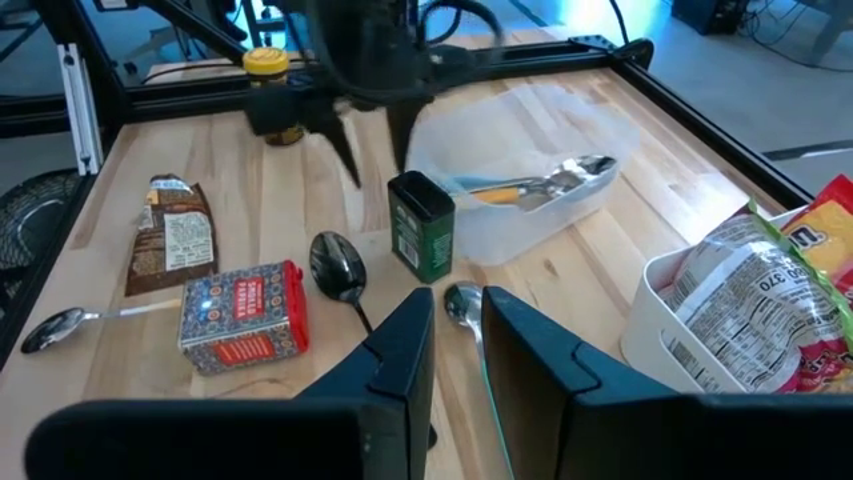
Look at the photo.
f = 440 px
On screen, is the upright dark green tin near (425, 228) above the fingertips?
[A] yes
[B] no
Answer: [A] yes
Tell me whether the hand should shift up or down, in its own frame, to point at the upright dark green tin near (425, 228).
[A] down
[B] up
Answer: [A] down
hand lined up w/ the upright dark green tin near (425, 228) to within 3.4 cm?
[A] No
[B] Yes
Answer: [A] No
